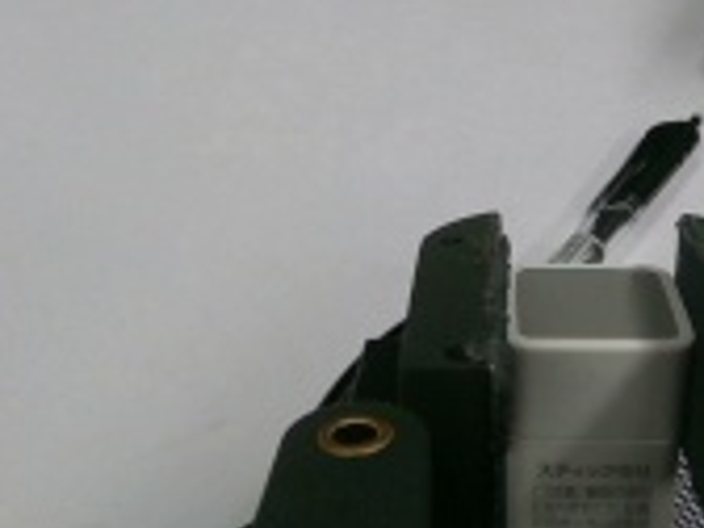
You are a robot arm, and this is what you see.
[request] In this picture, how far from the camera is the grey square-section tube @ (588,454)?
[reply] About 92 millimeters
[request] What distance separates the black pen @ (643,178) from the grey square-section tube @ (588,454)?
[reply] About 196 millimeters
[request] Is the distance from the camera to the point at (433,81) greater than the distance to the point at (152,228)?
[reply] Yes
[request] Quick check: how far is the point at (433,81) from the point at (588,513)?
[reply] About 231 millimeters
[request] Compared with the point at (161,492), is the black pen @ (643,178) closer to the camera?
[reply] No
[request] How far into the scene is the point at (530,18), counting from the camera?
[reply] About 333 millimeters
